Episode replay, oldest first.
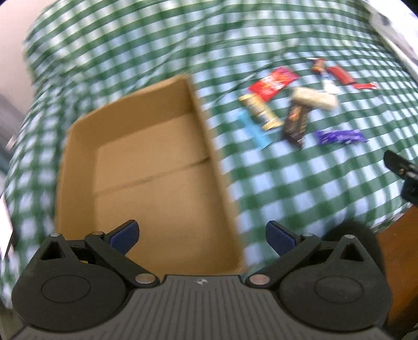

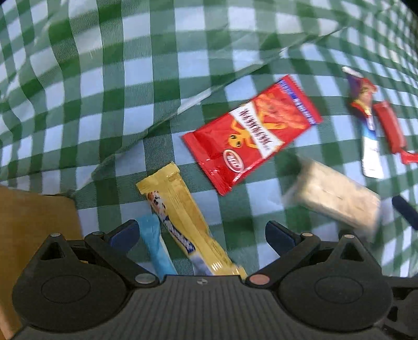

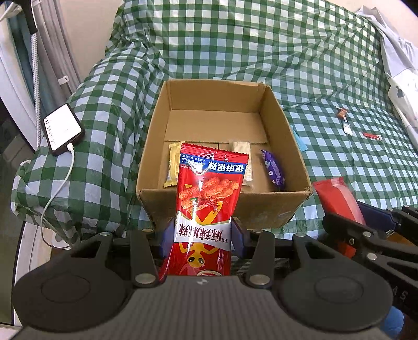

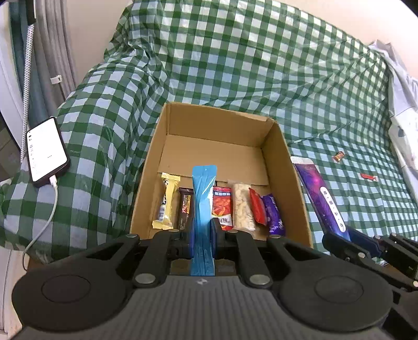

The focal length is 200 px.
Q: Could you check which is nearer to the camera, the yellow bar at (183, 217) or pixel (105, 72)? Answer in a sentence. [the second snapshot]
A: Looking at the yellow bar at (183, 217) and pixel (105, 72), what sits nearer the lens is the yellow bar at (183, 217).
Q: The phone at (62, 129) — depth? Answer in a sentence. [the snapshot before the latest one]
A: The distance from the camera to the phone at (62, 129) is 29.0 centimeters.
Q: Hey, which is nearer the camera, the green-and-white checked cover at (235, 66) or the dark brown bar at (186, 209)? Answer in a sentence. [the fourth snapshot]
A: Of the two, the green-and-white checked cover at (235, 66) and the dark brown bar at (186, 209), the one nearest the camera is the dark brown bar.
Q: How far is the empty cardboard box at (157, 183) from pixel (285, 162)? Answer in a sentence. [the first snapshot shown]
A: The straight-line distance between the empty cardboard box at (157, 183) and pixel (285, 162) is 24.5 centimeters.
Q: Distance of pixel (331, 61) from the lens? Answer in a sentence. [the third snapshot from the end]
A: Seen from the camera, pixel (331, 61) lies at a depth of 19.3 centimeters.
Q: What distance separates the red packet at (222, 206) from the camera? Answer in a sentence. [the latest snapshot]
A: The scene depth at the red packet at (222, 206) is 37.7 centimeters.
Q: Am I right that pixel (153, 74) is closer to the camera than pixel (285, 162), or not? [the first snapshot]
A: No
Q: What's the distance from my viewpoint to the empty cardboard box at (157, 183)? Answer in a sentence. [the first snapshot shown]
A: The empty cardboard box at (157, 183) has a depth from the camera of 35.4 centimeters.
